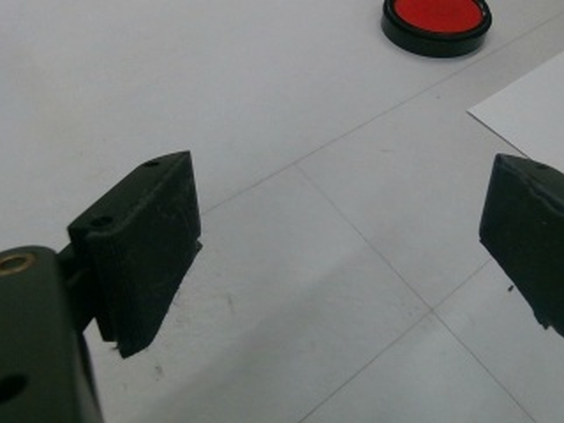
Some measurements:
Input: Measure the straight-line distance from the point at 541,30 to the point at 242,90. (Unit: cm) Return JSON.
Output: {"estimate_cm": 20.2}
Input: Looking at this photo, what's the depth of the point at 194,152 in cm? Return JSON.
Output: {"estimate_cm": 19.1}
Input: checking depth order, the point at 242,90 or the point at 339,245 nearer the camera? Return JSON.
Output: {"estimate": "point at 339,245"}
